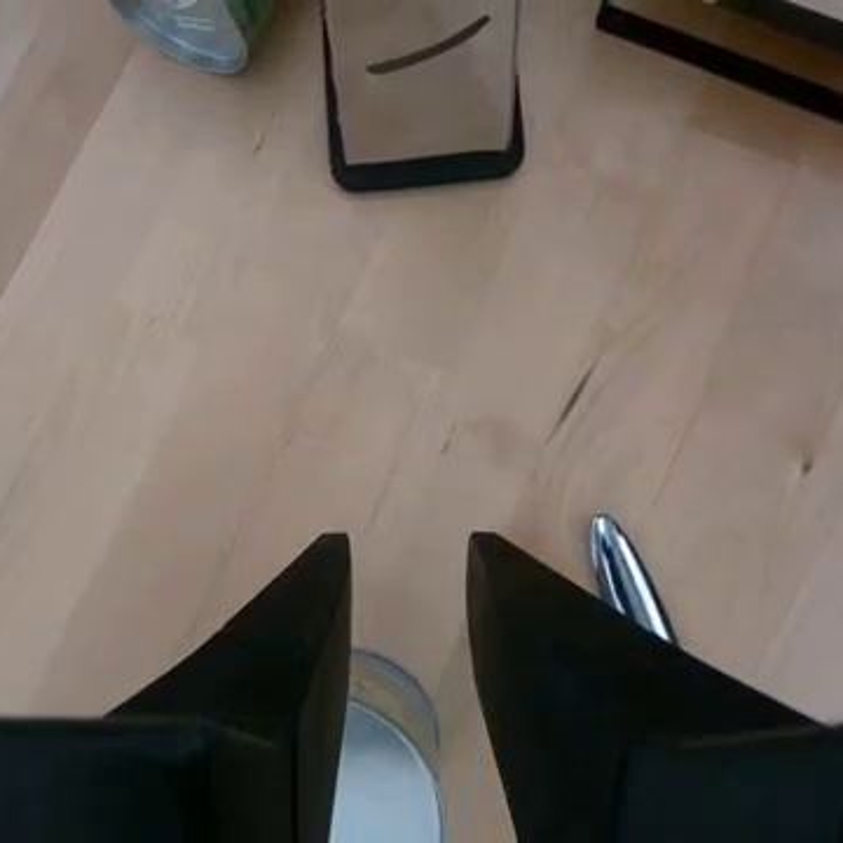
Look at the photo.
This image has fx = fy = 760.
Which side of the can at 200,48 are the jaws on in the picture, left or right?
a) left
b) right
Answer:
b)
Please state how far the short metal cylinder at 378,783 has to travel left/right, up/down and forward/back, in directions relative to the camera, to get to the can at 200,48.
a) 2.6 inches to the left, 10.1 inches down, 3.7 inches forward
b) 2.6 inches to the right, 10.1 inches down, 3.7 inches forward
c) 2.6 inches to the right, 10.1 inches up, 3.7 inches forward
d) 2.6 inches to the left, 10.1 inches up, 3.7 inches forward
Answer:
d)
